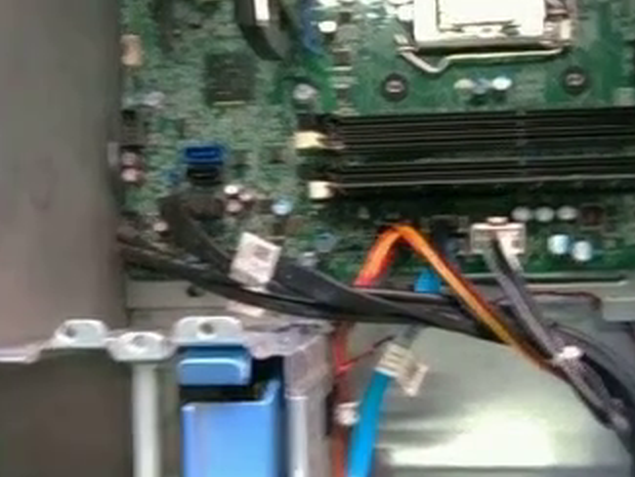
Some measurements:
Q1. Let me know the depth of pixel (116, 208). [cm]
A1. Somewhere near 34.2 cm.

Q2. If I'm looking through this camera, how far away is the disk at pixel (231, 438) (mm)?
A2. Depth: 193 mm.

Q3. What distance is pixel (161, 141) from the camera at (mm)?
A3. 347 mm from the camera.

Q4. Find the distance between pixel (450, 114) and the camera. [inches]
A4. 12.8 in or so.

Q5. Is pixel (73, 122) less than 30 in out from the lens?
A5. yep

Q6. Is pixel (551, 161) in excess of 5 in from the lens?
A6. yep

